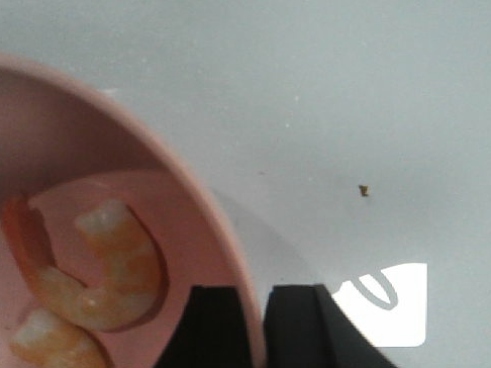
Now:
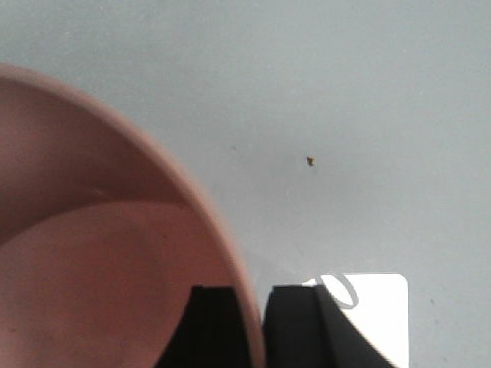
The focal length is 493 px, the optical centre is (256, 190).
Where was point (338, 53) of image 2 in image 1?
[405, 43]
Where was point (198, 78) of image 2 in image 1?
[216, 80]
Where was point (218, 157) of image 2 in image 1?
[243, 185]
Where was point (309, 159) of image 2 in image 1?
[362, 188]
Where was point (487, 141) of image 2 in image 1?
out of view
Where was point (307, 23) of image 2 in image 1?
[363, 3]
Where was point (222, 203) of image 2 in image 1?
[248, 244]
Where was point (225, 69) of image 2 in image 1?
[252, 68]
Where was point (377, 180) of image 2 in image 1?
[452, 214]
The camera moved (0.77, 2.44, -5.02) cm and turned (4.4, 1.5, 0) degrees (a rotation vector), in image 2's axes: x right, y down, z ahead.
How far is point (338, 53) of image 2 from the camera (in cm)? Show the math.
In image 1: (405, 43)
Lens distortion: small
Corrected for the turn = (405, 43) rotated by (-4.4, -1.5, 0) degrees = (388, 84)
Disparity in x = 388 - 338 = 50 px
Pixels from centre = 388 - 256 = 132 px
Depth = (focal length * move right - pixels from centre * move ahead) / disparity = (493 * 0.77 - 132 * (-5.02)) / 50 = (379.61 - (-662.64)) / 50 = 1042.25 / 50 = 20.8 cm
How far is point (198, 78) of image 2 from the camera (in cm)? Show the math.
In image 1: (216, 80)
Lens distortion: small
Corrected for the turn = (216, 80) rotated by (-4.4, -1.5, 0) degrees = (204, 119)
Disparity in y = 119 - 78 = 41 px
Pixels from centre = 119 - 190 = -71 px
Depth = (focal length * move down - pixels from centre * move ahead) / disparity = (493 * 2.44 - (-71) * (-5.02)) / 41 = (1202.92 - 356.42) / 41 = 846.5 / 41 = 20.6 cm
